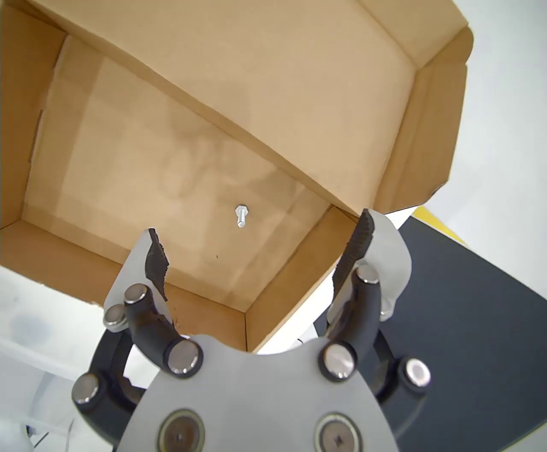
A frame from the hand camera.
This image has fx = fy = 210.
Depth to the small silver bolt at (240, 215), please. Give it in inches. Maybe 9.0 inches.
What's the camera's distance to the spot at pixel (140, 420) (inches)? It's about 1.8 inches away.
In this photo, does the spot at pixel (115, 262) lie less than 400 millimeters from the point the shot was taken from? yep
